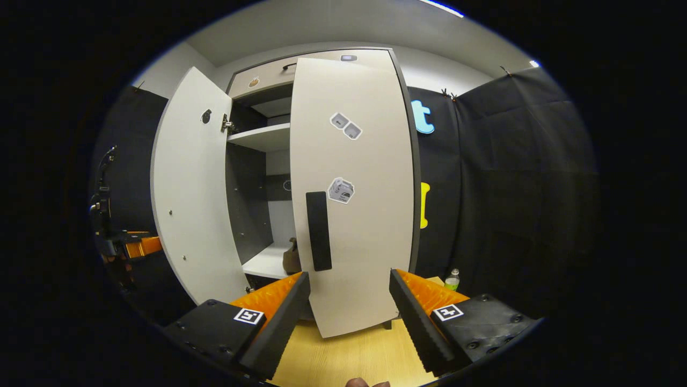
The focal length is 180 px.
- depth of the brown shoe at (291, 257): 42 cm
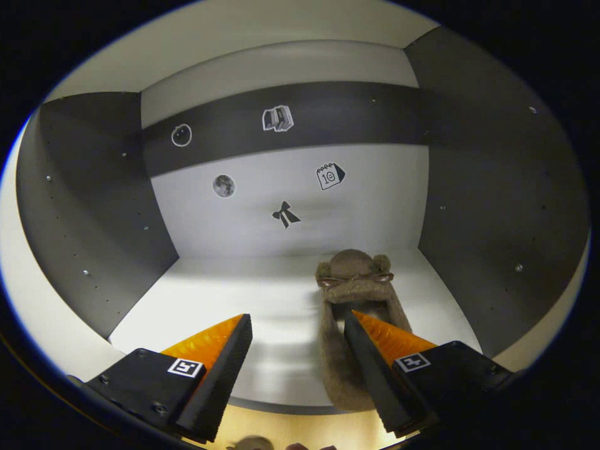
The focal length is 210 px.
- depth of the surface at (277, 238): 36 cm
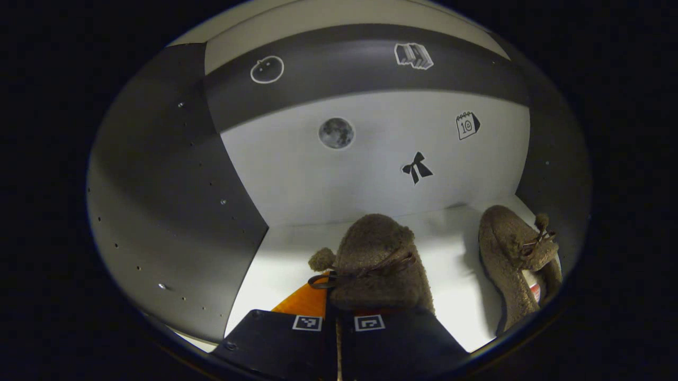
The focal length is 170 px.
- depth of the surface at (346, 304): 9 cm
